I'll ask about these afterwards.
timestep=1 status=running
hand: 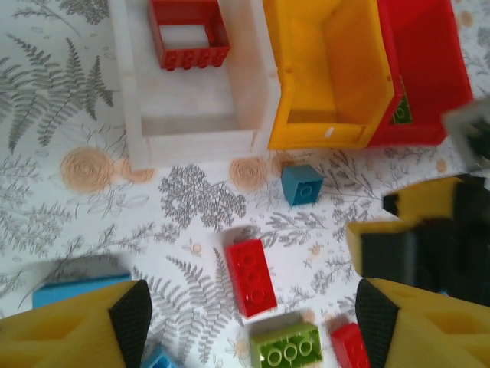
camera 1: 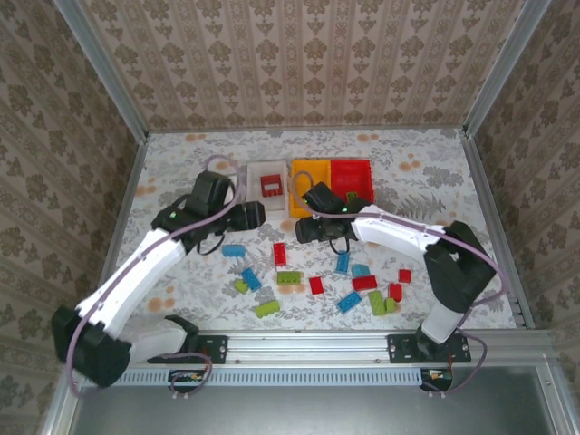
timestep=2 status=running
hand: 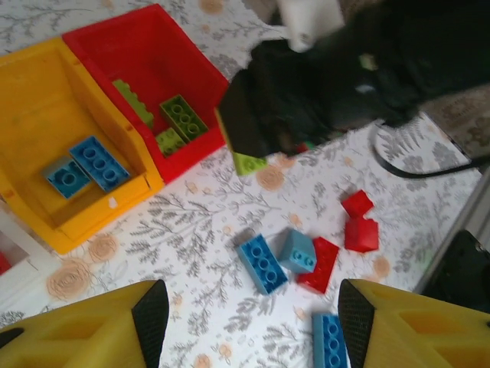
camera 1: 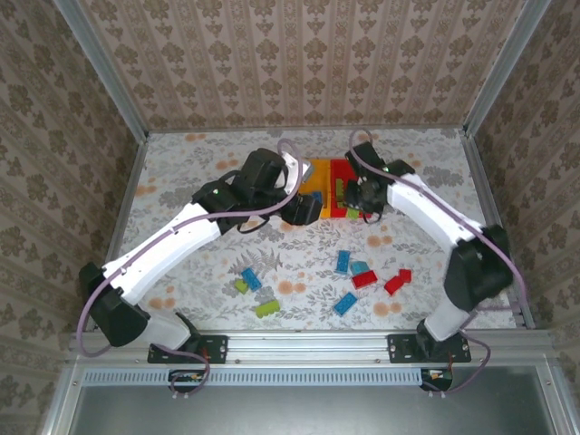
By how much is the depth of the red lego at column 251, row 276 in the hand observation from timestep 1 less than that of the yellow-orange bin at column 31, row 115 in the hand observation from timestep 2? 69mm.
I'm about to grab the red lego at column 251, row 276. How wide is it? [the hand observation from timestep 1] 34mm.
